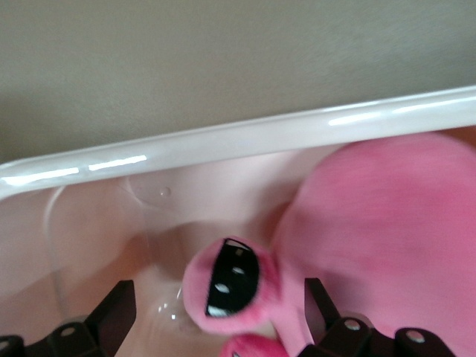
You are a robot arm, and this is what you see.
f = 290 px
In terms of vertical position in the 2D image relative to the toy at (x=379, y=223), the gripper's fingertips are further down.
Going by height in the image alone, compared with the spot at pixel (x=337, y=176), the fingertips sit lower.
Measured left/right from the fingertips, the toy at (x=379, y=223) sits 4 inches right.
